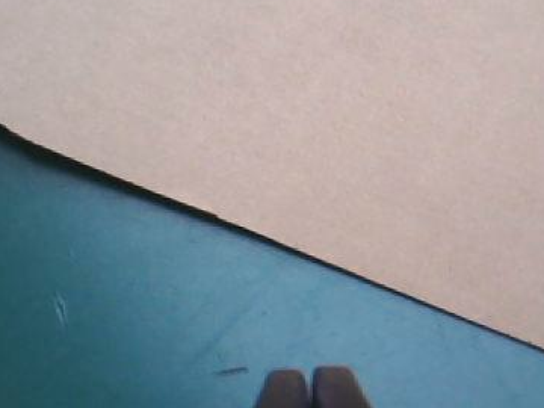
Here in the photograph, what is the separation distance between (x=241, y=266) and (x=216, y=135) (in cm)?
4.3

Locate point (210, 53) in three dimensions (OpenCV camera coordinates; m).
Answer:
(-0.019, -0.048, 0.242)

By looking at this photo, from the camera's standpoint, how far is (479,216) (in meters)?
0.219

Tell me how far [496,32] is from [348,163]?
68 mm

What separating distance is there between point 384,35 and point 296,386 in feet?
0.531

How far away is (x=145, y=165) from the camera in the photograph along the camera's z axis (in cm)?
22.9

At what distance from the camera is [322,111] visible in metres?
0.234

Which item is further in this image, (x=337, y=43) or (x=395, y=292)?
(x=337, y=43)

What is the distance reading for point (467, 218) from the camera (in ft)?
0.719

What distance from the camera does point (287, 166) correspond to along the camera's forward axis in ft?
0.745

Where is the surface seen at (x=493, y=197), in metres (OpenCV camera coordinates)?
(0.066, -0.002, 0.221)

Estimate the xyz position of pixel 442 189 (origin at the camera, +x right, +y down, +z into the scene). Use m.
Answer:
(0.051, -0.004, 0.223)

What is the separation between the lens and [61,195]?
225 mm

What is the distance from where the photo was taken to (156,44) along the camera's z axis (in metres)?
0.244

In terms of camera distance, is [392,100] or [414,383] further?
[392,100]

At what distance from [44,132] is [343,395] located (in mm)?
160

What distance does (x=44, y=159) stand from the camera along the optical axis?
0.230 meters

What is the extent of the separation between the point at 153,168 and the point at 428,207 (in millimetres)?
84

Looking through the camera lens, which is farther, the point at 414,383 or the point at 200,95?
the point at 200,95

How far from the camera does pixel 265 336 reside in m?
0.208
